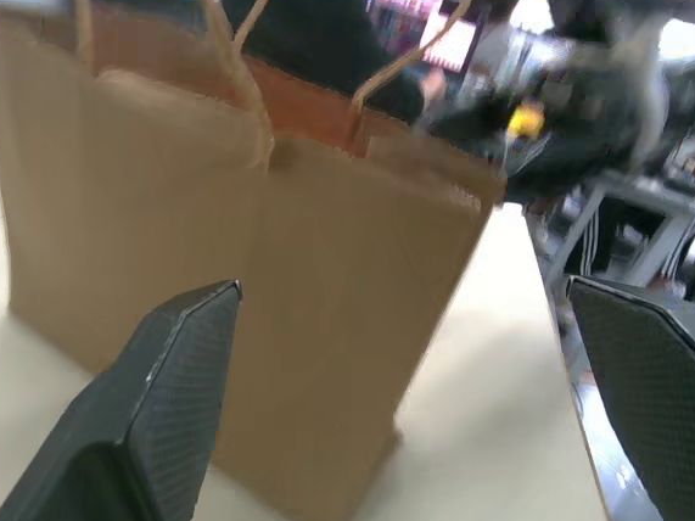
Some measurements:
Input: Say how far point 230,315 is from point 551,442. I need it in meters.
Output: It's about 0.277 m.
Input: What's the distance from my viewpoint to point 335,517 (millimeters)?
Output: It's 198 mm away.
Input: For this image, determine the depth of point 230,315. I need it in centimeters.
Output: That's 9.6 cm.
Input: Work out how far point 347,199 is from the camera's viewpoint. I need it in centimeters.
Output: 14.1 cm or so.
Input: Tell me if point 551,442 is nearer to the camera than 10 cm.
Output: No.
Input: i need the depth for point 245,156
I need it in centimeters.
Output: About 14.2 cm from the camera.
